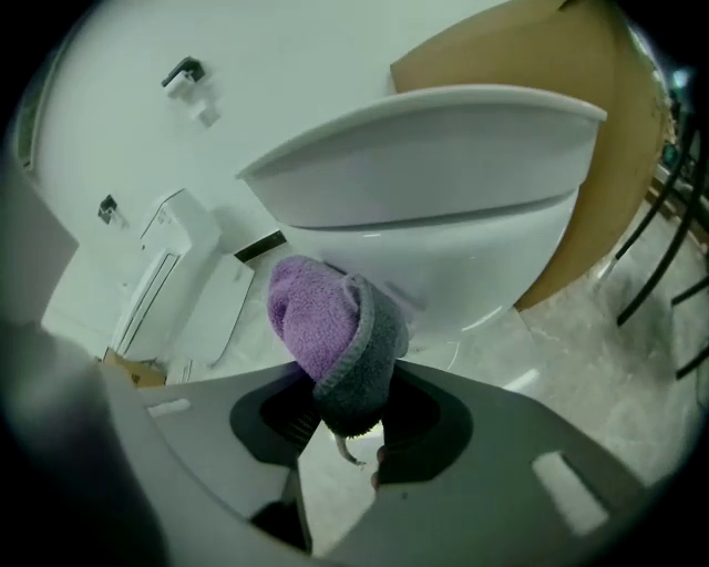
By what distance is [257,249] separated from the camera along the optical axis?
1.052 meters

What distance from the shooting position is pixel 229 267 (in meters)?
0.808

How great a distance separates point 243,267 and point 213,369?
1.912ft

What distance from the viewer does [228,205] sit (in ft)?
2.621

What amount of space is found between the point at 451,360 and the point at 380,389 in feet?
1.332

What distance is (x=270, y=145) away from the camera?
2.050 ft

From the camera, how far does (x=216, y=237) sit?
0.695 metres

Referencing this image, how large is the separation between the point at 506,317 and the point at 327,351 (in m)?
0.548

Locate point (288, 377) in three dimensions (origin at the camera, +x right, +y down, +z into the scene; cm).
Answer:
(-2.9, 4.2, 6.5)

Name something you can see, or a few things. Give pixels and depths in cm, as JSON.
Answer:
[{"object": "purple-and-grey cloth", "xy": [331, 331], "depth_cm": 6.8}]

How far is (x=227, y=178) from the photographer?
691mm

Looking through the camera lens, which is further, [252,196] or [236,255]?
[236,255]

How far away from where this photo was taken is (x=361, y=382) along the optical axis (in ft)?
0.210

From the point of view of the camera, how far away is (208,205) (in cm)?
76.7

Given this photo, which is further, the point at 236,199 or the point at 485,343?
the point at 236,199

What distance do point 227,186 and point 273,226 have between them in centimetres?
35.4

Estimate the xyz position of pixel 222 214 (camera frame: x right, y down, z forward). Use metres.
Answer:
(-0.802, -0.403, 0.828)

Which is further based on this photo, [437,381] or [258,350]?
[258,350]
